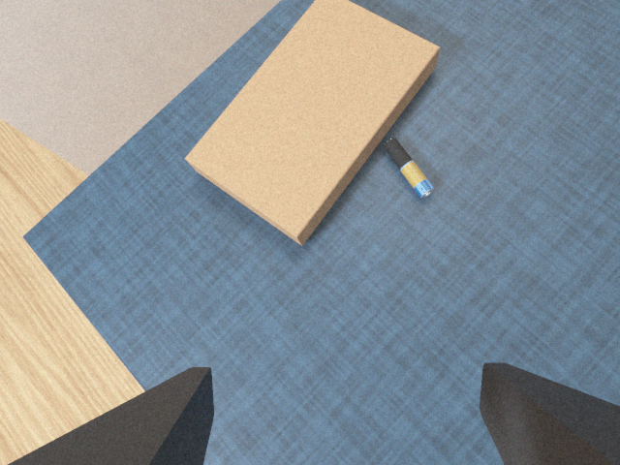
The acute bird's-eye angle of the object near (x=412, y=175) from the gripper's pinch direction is 60 deg.
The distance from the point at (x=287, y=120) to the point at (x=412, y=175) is 9 cm.
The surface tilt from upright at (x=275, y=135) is 90 deg.
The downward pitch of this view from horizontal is 73 deg.
